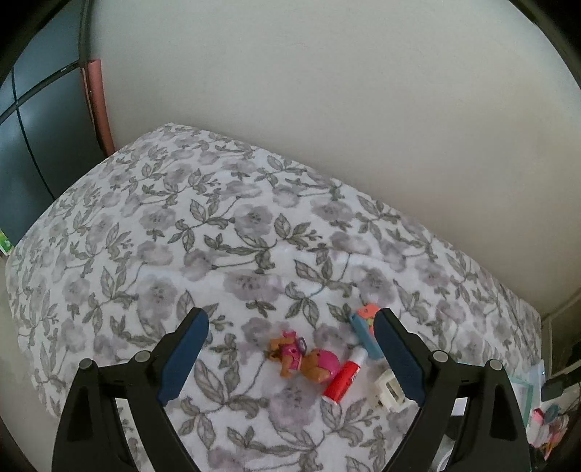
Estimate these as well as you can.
<question>Which sits in front relative to the camera, pixel (170, 80) or pixel (433, 355)? Return JSON.</question>
<answer>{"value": "pixel (433, 355)"}</answer>
<question>What's nearer the camera in this picture, pixel (390, 329) or pixel (322, 385)? Return JSON.</question>
<answer>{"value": "pixel (390, 329)"}</answer>
<question>What's the length of the vector from pixel (376, 381) to pixel (397, 240), in metres? A rough figure will do. Return JSON.</question>
<answer>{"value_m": 0.24}</answer>
